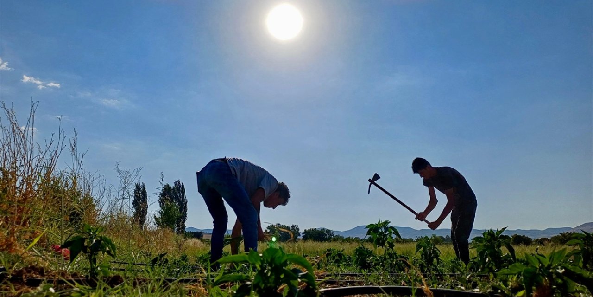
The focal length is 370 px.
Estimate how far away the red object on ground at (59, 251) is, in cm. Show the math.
Edge pixels: (51, 246), (69, 258)
Physical size ≈ 16.8 cm
Apparent size = sqrt((69 - 51)^2 + (258 - 246)^2) = 22 px
Distance from the camera = focal length * physical size / apparent size = 370 * 16.8 / 22 = 282.5 cm
